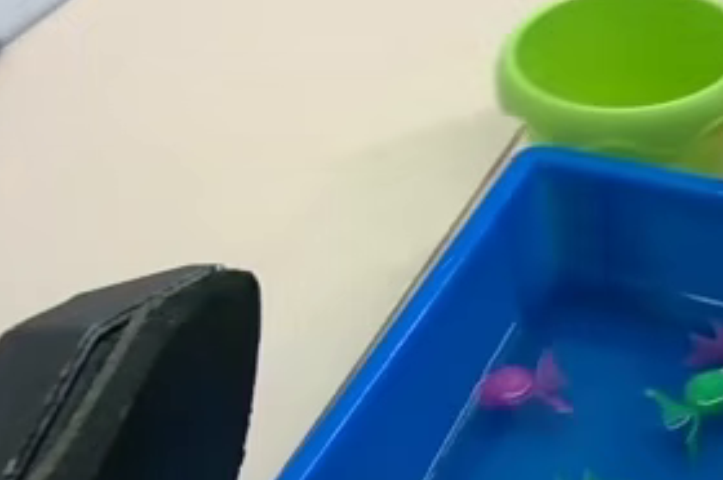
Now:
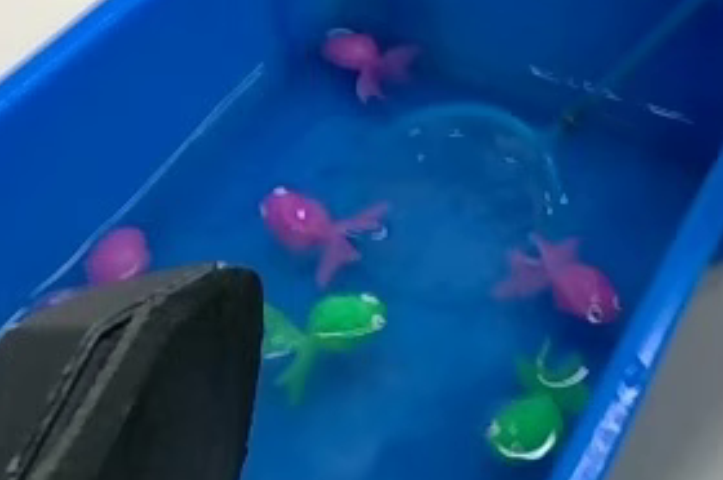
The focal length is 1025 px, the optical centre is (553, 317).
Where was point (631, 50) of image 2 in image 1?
out of view
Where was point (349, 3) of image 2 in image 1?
[574, 267]
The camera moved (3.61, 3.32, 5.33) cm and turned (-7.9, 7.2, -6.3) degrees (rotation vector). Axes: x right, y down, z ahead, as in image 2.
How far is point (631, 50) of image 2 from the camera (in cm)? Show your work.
In image 1: out of view, so can't triangulate
Estimated depth ≈ 35.1 cm
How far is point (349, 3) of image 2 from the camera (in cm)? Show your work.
In image 1: (574, 267)
Lens distortion: small
Without the rotation = (574, 267) rotated by (7.9, -7.2, 6.3) degrees = (458, 118)
Parallax in y = 118 − 3 = 115 px
Pixels from centre = 118 − 317 = -199 px
Depth = (focal length × move down − pixels from centre × move ahead) ÷ parallax = (1025 × 3.32 − (-199) × 5.33) ÷ 115 = (3403 − (-1060.67)) ÷ 115 = 4463.67 ÷ 115 = 38.8 cm
